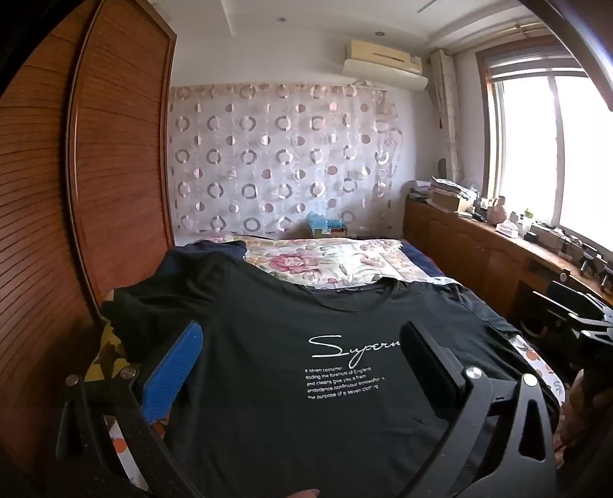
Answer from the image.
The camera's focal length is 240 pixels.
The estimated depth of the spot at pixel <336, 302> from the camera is 0.5 meters.
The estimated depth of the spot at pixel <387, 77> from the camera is 1.7 meters.
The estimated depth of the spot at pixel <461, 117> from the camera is 1.6 meters.
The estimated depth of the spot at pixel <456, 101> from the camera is 1.6 meters.
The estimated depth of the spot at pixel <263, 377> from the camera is 0.3 meters.
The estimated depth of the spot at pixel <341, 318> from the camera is 0.4 meters.
